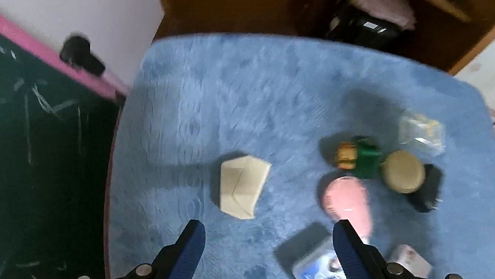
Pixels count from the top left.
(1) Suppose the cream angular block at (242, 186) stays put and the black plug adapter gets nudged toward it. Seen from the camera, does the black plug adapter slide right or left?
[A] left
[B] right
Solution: A
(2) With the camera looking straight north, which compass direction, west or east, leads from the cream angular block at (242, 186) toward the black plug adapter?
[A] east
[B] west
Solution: A
